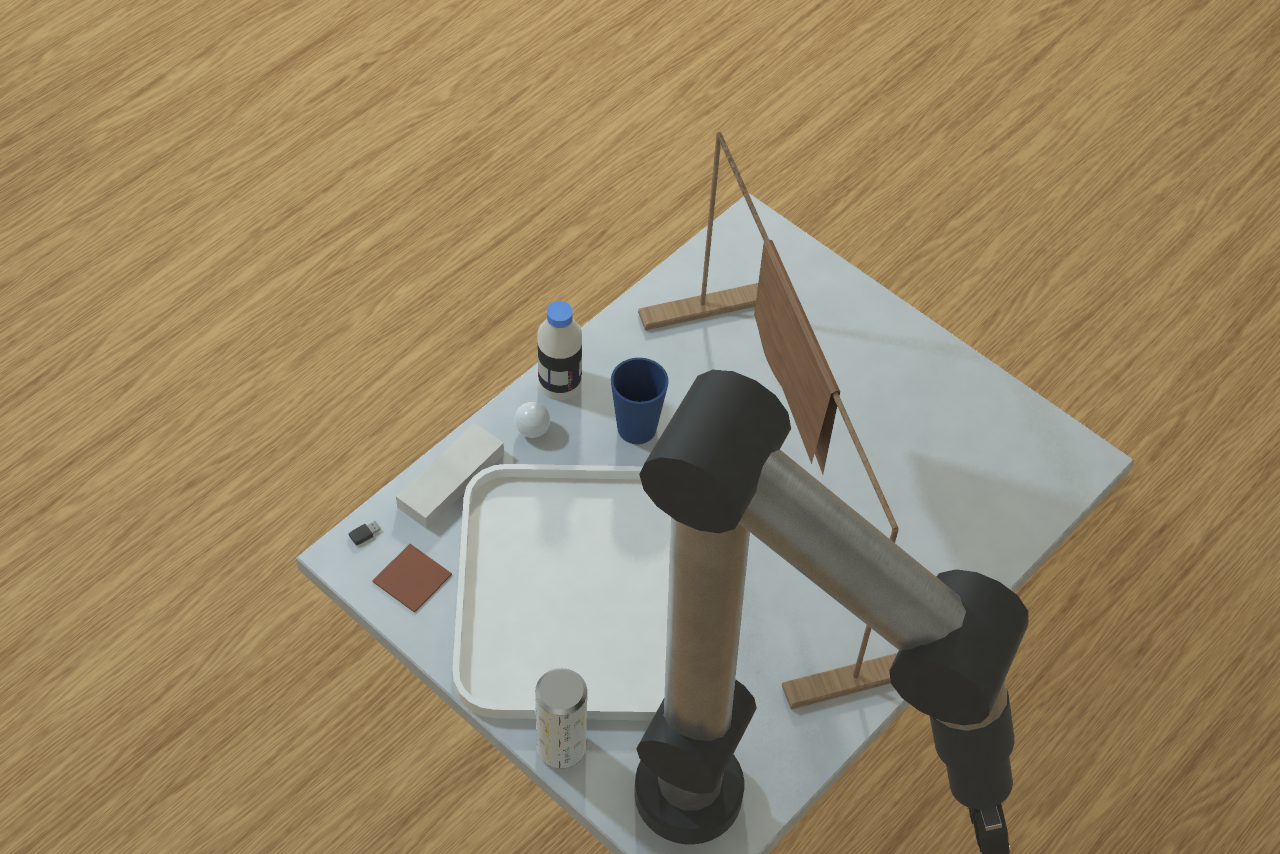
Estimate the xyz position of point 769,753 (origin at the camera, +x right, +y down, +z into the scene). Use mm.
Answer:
(139, 351, 2006)

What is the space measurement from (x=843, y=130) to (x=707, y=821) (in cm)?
188.9

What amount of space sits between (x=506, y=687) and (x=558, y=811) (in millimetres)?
721

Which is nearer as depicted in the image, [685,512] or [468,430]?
[685,512]

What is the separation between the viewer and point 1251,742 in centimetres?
280.5

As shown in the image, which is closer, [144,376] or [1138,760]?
[1138,760]

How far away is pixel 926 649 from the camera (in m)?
1.500

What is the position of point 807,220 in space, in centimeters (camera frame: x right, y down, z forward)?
(30.3, -37.4, 338.1)

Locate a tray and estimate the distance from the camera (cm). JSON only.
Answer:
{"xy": [561, 589], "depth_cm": 211.1}

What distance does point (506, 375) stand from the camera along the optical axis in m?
3.156

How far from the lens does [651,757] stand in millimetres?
1830

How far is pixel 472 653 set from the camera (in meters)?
2.060

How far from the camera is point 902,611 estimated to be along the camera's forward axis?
1.490 m

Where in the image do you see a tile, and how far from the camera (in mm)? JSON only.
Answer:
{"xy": [412, 578], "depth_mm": 2113}

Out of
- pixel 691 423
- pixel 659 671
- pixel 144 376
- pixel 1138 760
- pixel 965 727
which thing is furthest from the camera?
pixel 144 376

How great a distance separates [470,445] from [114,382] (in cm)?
115.1

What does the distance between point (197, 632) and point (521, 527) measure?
0.903 metres

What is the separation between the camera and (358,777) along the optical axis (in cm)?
272.4

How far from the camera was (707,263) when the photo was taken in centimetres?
227.9
